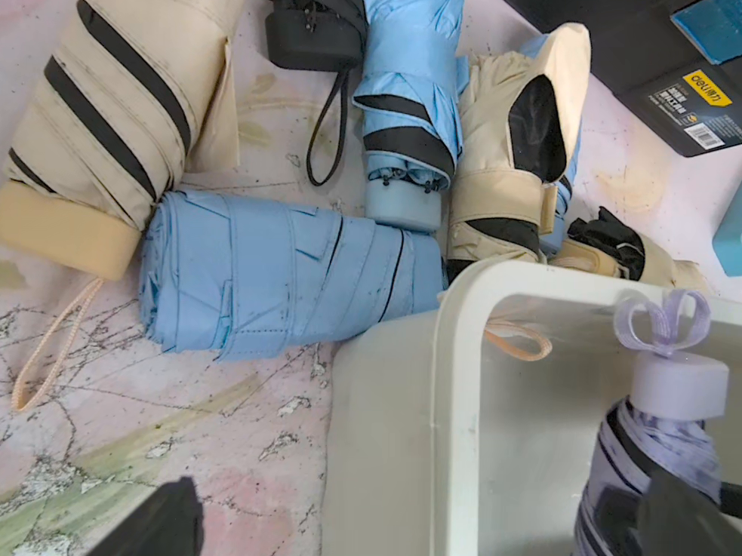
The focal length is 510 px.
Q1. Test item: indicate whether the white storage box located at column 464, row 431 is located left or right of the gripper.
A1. Right, as far as I can tell.

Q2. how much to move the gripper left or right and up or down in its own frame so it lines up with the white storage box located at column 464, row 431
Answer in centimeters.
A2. The gripper should go 1 cm to the right and 4 cm down.

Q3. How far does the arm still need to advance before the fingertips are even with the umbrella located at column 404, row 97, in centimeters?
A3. 23 cm.

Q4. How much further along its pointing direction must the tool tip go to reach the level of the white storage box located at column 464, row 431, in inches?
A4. Close to 2 in.

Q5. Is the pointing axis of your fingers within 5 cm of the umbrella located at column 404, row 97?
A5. yes

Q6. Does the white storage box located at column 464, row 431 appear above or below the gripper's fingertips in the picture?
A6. In the picture, the white storage box located at column 464, row 431 is above the gripper's fingertips.

